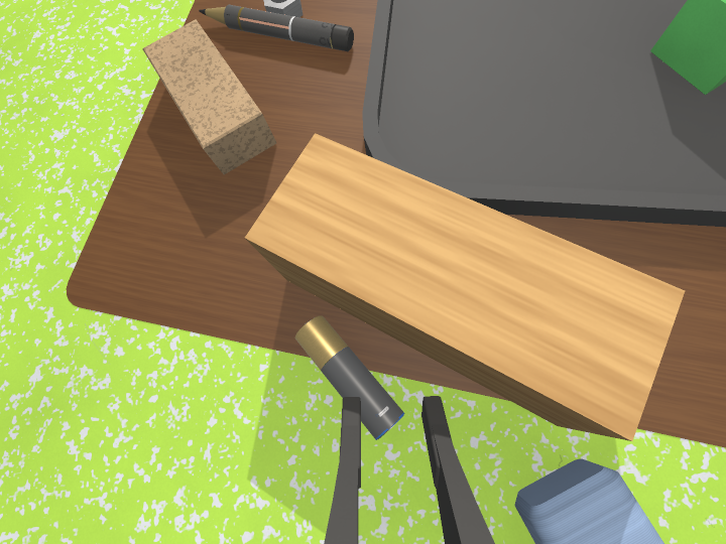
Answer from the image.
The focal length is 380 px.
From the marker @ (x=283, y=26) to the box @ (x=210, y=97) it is 6 centimetres.
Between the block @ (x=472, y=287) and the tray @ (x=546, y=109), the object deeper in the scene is the tray.
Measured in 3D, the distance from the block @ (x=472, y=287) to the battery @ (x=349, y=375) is 6 centimetres.
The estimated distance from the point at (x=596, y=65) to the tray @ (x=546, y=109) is 4 centimetres.
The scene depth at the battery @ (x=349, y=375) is 14 centimetres.
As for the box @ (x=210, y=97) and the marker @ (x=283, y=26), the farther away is the marker.
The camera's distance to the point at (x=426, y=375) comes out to 15 centimetres.
